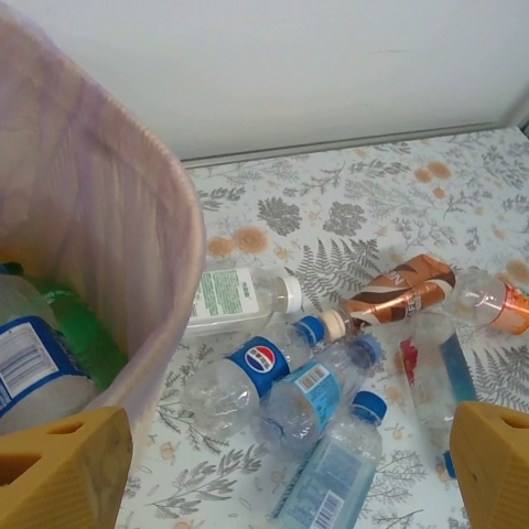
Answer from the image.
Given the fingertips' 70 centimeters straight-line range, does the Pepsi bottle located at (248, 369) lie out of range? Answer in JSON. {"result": false}
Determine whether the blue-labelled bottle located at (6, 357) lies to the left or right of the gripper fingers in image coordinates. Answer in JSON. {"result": "left"}
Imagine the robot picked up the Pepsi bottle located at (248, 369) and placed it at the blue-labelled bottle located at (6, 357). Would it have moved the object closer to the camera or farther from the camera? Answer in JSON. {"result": "closer"}
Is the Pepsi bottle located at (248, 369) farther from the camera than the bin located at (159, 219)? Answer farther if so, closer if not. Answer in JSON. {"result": "farther"}
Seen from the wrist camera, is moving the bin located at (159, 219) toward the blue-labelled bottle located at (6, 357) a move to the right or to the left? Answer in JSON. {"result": "left"}
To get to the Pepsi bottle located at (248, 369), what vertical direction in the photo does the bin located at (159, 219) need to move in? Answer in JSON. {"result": "down"}
